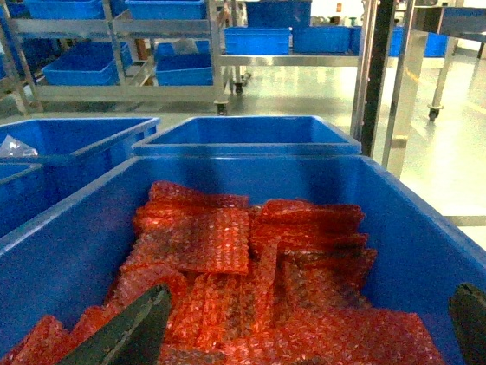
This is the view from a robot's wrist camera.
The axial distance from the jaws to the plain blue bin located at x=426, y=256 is 161 mm.
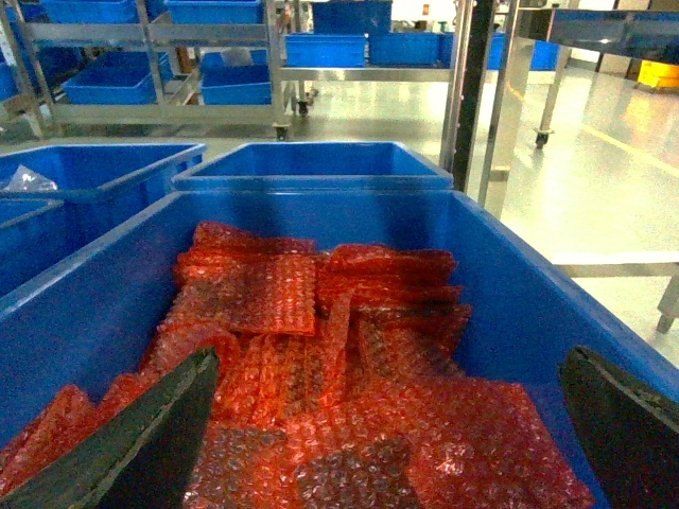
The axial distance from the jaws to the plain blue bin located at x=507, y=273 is 216 mm.
